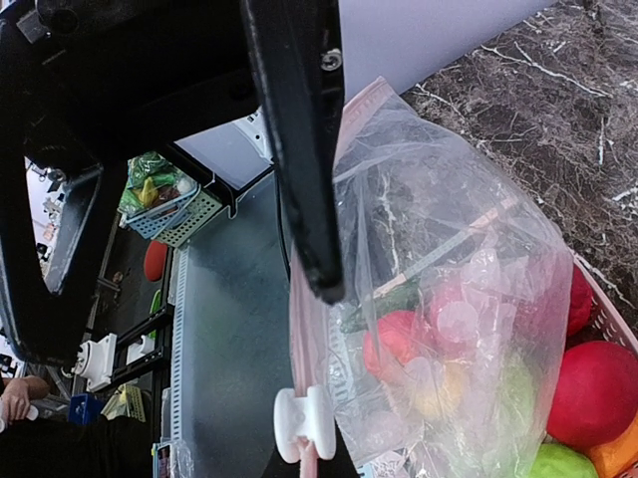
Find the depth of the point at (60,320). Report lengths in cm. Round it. 6
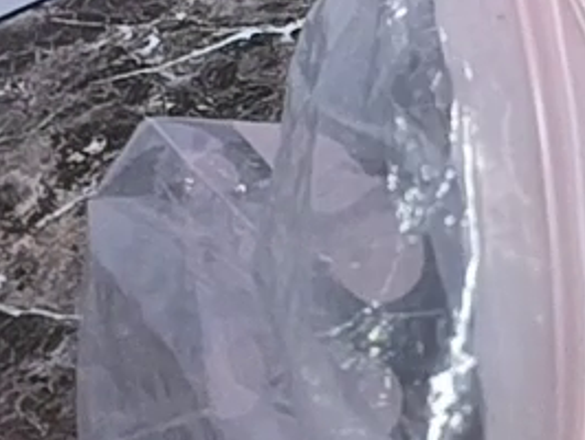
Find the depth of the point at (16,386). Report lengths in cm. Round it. 36
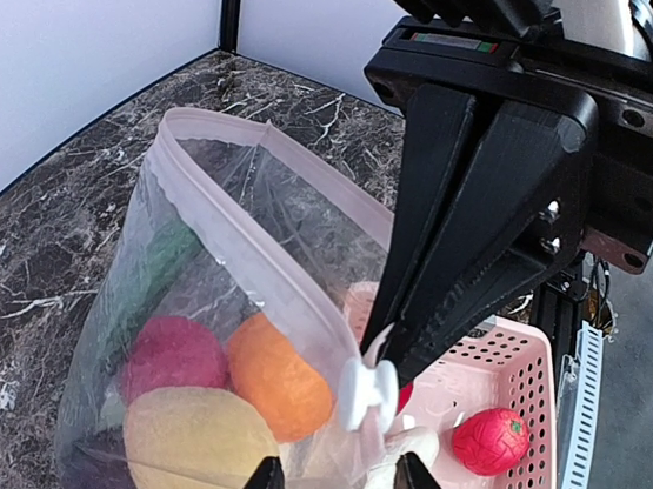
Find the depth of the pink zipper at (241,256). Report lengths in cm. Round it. 11
